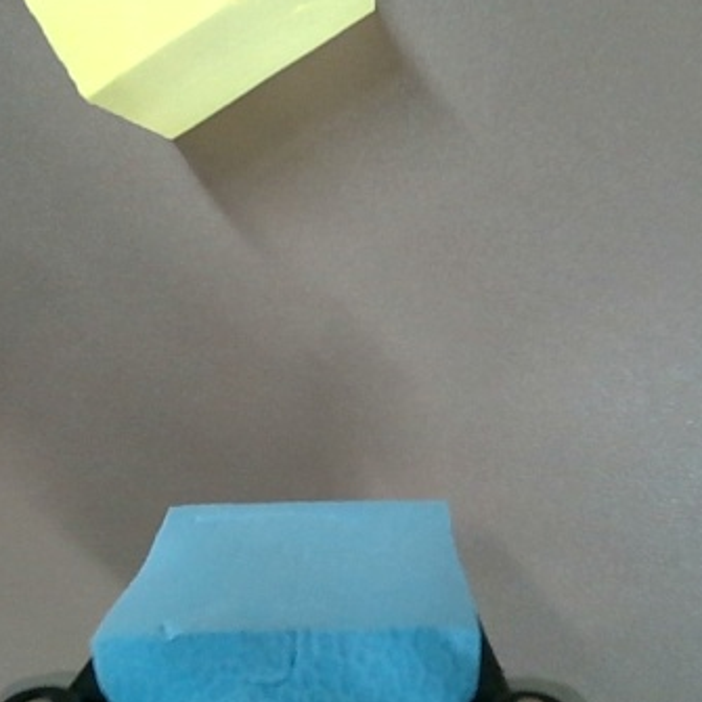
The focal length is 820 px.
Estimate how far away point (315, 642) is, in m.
0.116
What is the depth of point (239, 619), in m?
0.119
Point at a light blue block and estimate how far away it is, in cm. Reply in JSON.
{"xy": [286, 656], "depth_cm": 11.6}
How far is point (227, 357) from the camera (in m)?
0.218
